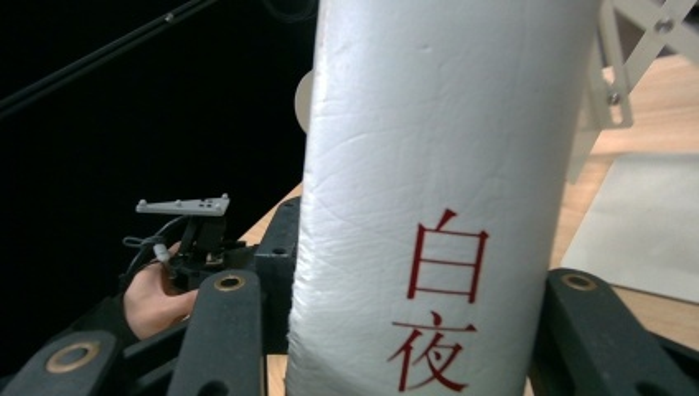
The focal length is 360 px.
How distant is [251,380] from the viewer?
50mm

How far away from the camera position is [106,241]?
1.093 m

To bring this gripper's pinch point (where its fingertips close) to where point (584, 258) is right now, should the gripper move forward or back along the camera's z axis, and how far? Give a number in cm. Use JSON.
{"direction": "forward", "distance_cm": 12.9}

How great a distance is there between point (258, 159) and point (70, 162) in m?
0.568

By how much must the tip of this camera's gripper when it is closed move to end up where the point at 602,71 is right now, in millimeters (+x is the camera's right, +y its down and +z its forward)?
(178, -99, 149)

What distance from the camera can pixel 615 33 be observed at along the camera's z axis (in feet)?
0.820

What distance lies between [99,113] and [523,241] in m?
1.295

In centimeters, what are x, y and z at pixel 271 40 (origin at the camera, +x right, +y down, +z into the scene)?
(-29.7, -60.2, 136.8)

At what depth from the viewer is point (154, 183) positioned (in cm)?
115.9

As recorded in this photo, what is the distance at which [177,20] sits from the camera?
3.831 feet

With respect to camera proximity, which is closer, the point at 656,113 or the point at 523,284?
the point at 523,284

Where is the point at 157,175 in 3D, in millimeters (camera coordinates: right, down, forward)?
(-623, -71, 1162)

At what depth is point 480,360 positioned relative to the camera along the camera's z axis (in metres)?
0.062

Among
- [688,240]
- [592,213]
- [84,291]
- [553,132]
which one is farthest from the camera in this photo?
[84,291]

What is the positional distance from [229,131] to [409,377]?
1.332 m

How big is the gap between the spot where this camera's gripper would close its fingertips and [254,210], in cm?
129.3

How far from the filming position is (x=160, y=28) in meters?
1.140

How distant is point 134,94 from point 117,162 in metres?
0.217

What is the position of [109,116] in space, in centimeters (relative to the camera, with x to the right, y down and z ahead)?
(-72.5, -24.6, 107.8)

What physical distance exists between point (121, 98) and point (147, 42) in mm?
199

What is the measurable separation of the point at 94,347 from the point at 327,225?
0.040 metres

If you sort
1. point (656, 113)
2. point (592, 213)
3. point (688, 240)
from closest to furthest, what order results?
point (688, 240) < point (592, 213) < point (656, 113)

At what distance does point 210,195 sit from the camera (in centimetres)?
126.0

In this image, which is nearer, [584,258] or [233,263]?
[584,258]

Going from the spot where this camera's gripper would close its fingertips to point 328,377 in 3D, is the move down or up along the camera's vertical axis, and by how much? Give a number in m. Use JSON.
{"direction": "down", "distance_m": 0.026}

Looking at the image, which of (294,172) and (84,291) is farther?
(294,172)

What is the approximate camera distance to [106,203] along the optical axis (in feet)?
3.566
